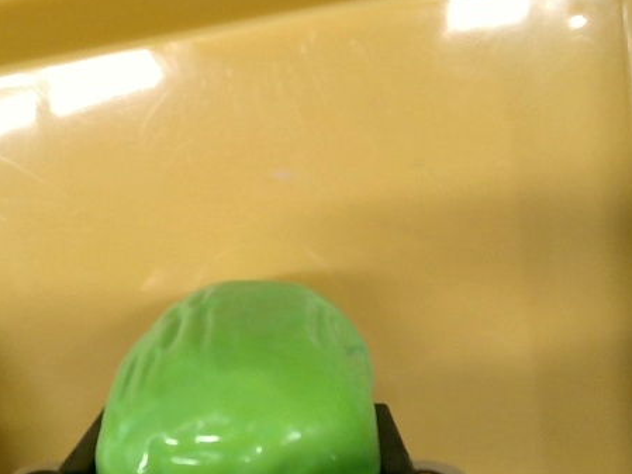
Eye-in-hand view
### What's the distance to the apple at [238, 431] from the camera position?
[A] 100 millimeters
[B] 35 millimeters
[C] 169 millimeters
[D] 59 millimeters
[A]

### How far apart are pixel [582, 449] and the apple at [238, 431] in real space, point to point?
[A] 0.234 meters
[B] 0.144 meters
[B]

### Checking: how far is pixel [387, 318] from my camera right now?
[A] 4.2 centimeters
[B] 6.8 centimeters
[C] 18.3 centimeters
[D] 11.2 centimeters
[C]

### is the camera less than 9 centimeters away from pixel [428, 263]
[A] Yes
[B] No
[B]

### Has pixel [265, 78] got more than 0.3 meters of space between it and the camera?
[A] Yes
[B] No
[B]

